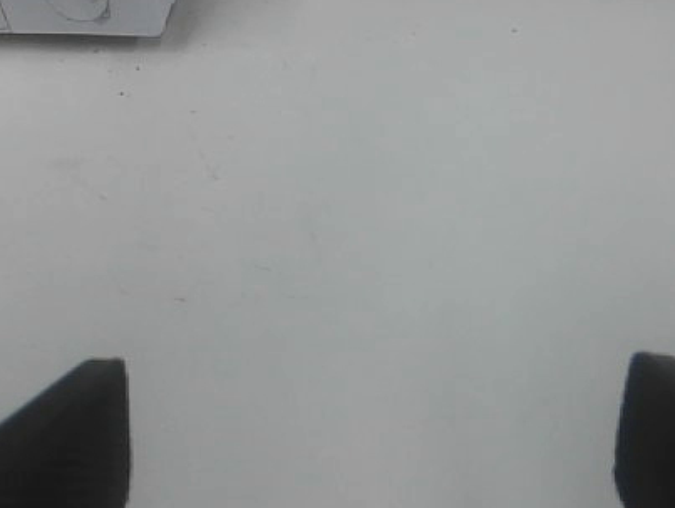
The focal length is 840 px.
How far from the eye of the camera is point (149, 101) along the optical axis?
0.501 metres

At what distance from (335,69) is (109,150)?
0.475ft

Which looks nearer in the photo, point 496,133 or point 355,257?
point 355,257

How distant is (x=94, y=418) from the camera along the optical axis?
4.17 inches

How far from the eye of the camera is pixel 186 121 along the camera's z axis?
49.0 cm

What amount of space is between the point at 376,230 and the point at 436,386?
3.71 inches

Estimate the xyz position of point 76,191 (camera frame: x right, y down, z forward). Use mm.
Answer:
(-141, -34, 458)

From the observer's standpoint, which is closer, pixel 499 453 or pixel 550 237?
pixel 499 453

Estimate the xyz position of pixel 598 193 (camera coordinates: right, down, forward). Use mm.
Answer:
(143, -33, 451)

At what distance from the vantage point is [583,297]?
0.410 meters

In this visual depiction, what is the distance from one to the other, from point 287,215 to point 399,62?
0.461 feet

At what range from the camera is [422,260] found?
1.395 ft

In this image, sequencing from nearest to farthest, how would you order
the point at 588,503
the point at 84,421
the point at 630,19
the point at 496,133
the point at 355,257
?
the point at 84,421
the point at 588,503
the point at 355,257
the point at 496,133
the point at 630,19

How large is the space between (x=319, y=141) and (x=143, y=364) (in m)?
0.162

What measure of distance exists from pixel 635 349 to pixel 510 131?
0.152 meters

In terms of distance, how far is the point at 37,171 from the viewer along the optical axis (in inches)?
18.39

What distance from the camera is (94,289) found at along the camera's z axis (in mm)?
419

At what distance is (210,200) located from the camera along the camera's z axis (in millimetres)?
453

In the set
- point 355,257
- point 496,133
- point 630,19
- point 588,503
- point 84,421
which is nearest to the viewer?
point 84,421

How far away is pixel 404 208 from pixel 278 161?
7.8 cm

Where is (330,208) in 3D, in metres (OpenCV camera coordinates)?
(-0.004, -0.024, 0.448)

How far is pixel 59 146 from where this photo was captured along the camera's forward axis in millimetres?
479
